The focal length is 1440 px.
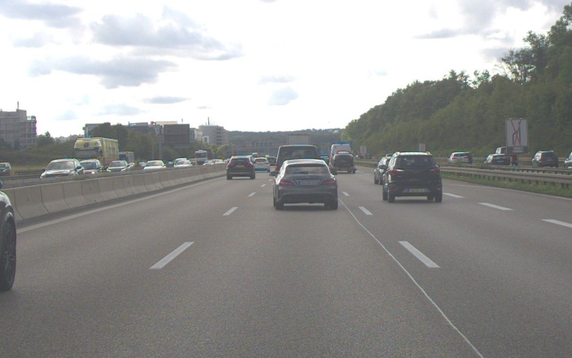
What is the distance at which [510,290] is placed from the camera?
15485mm

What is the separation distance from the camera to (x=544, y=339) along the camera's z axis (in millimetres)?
11429

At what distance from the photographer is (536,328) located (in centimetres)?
1219

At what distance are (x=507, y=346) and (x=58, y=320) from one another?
14.0 feet

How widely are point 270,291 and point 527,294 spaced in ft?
9.03

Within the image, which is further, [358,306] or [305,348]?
[358,306]

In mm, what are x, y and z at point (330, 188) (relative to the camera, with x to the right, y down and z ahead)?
(1194, 267, 38951)

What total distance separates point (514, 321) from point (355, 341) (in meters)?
1.85

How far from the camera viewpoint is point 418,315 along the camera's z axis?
13.1 metres

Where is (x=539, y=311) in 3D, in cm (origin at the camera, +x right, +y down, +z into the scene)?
(235, 122, 1338)

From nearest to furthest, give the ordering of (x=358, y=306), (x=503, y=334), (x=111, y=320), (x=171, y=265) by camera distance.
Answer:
(x=503, y=334)
(x=111, y=320)
(x=358, y=306)
(x=171, y=265)

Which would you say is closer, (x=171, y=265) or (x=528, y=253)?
(x=171, y=265)

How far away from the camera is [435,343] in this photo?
1118cm

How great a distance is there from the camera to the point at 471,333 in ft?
38.3

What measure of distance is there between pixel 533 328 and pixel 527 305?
1.84 metres

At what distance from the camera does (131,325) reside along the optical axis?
12.6m

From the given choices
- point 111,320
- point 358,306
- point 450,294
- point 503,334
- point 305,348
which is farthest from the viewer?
point 450,294

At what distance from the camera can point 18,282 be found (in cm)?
1717

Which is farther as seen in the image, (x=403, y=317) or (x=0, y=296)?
(x=0, y=296)

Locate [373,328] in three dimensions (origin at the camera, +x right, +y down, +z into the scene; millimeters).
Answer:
(740, 1255, 12219)

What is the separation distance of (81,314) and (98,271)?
16.4 ft

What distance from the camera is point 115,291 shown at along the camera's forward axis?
1568 centimetres

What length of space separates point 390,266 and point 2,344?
793 centimetres
